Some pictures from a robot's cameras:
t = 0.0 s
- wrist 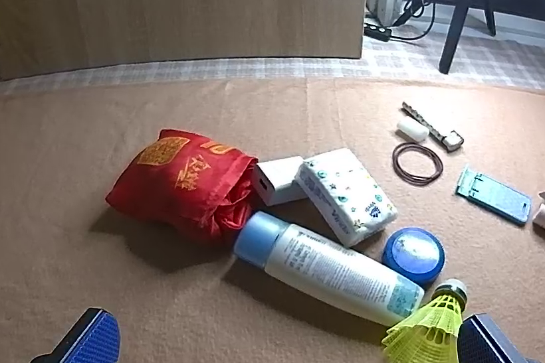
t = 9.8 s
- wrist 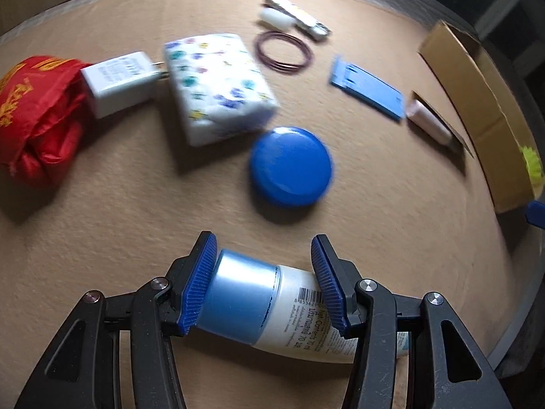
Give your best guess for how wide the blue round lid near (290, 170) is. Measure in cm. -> 5
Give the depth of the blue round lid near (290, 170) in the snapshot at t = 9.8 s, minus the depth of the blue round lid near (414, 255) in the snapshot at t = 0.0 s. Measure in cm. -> -18
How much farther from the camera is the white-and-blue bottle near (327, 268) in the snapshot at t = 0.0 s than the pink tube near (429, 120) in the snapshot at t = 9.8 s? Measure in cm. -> 11
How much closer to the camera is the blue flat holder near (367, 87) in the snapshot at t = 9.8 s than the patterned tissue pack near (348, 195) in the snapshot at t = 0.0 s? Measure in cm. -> 13
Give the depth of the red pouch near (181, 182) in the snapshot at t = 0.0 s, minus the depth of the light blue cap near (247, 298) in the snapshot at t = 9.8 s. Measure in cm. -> 23
